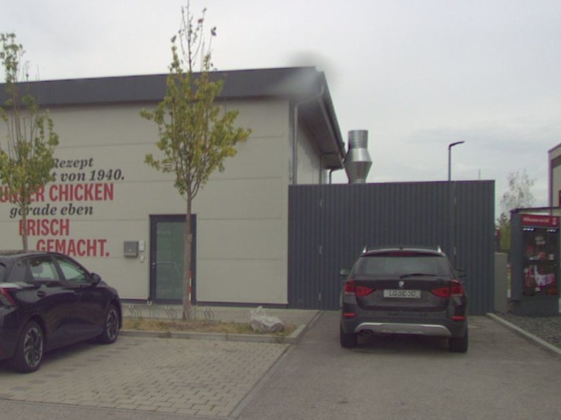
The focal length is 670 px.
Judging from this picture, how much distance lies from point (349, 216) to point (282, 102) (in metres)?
3.18

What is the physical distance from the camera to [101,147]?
17852 millimetres

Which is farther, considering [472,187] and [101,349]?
[472,187]

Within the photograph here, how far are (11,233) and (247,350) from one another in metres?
10.6

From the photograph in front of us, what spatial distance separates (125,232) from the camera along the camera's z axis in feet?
57.8

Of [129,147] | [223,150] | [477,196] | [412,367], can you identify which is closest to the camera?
[412,367]

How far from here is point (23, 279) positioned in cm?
790

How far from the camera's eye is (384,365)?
920 centimetres

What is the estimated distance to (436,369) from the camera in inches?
352

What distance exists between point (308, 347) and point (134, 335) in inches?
117

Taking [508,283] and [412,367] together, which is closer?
[412,367]

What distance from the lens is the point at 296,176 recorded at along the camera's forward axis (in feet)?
56.5

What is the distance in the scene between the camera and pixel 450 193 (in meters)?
16.7

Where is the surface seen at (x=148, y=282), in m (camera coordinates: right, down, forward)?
(-3.44, 1.84, 17.46)

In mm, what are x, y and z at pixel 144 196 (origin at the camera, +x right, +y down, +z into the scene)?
(-3552, -370, 17599)

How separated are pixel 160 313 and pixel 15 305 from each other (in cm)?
844

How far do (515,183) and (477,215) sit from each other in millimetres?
59704

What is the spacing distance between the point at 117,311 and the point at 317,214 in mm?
7459

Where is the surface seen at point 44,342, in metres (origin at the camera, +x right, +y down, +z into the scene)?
(-2.95, 1.63, 8.09)

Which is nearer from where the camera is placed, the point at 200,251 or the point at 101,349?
the point at 101,349

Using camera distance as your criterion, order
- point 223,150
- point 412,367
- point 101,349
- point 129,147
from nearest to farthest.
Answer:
point 412,367 < point 101,349 < point 223,150 < point 129,147

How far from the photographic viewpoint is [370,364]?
9.32 meters

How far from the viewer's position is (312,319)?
1496 cm
